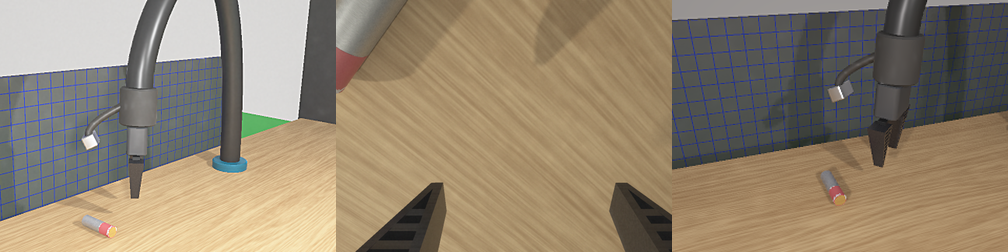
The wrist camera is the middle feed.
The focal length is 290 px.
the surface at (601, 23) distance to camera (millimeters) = 128
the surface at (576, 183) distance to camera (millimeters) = 167
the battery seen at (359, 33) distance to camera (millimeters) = 117
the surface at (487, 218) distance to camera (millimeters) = 183
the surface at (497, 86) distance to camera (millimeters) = 144
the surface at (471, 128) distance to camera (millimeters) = 155
